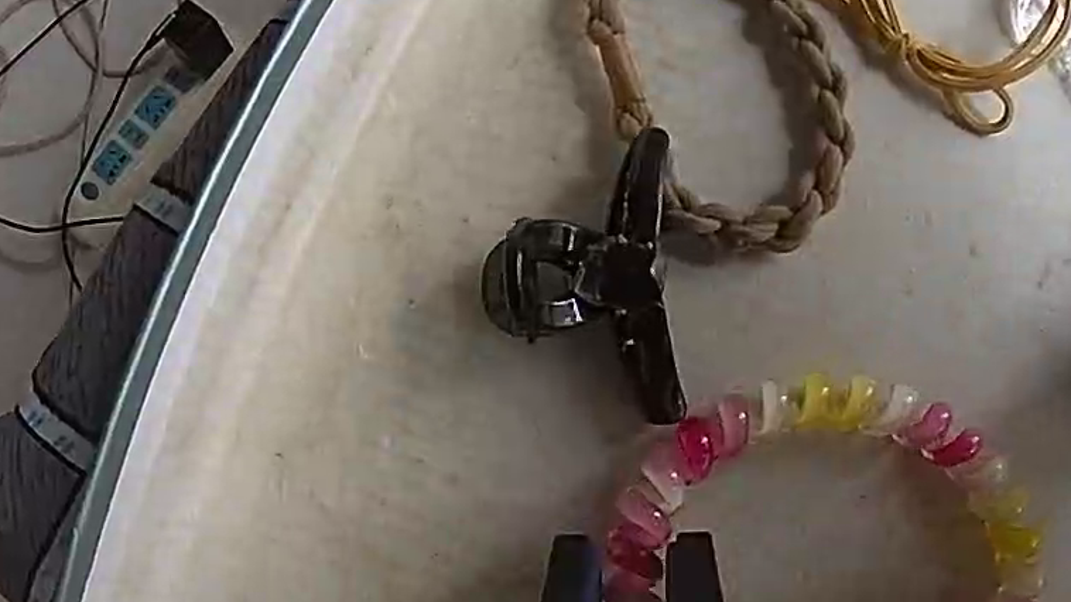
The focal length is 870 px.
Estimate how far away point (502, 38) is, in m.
0.146
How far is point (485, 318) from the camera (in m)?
0.137
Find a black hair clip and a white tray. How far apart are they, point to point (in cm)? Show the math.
Black hair clip: at (560, 273), depth ≈ 12.0 cm
White tray: at (332, 484), depth ≈ 13.0 cm
Offset across the image ≈ 4.9 cm
Depth offset = 13.0 - 12.0 = 1.0 cm
Total distance = √(offset across the image² + depth offset²) = √(4.9² + 1.0²) = 5.0 cm
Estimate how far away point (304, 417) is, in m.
0.132
